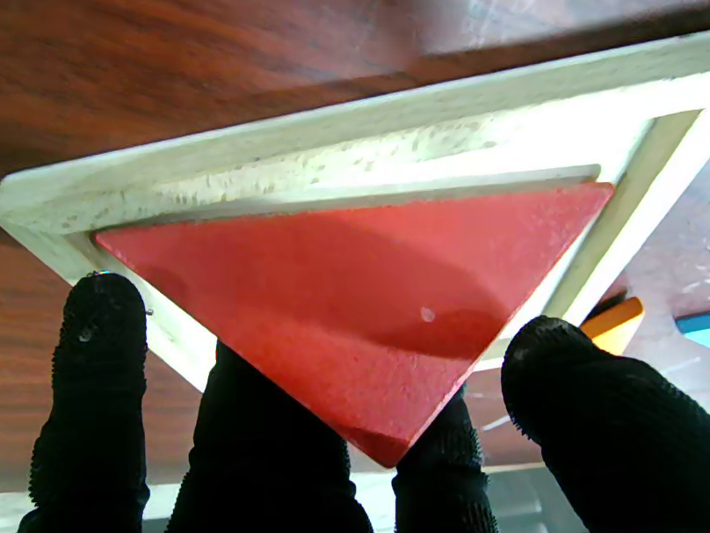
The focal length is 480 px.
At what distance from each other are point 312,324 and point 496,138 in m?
0.054

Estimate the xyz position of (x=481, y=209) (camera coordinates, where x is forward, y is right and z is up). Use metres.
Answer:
(0.114, 0.029, 0.013)

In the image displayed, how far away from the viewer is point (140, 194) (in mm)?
98

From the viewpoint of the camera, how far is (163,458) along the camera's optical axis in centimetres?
34.8

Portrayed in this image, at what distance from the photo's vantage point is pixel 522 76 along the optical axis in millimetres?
95

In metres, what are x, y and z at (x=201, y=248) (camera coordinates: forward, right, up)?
(0.101, -0.033, 0.004)

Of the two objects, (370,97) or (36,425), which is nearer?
(370,97)

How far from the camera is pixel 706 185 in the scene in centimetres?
15.4

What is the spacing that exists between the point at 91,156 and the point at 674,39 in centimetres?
12.1

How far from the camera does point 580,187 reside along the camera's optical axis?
0.120 metres

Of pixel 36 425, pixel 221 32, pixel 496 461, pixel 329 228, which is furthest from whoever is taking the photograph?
pixel 496 461

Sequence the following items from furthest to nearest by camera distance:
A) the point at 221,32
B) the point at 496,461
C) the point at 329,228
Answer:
the point at 496,461 > the point at 329,228 > the point at 221,32

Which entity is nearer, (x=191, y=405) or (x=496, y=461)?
(x=191, y=405)

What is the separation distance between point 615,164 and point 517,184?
0.025m

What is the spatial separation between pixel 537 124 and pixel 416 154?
0.024 m

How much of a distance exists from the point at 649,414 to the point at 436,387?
4.6 centimetres

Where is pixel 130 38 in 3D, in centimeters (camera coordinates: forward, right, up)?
(8.1, -3.9, 4.0)

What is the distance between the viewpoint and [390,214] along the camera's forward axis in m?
0.110

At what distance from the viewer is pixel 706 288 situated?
226 mm

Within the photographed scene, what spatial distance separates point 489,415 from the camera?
1.284ft

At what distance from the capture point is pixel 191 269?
3.97 inches

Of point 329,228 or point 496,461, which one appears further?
point 496,461
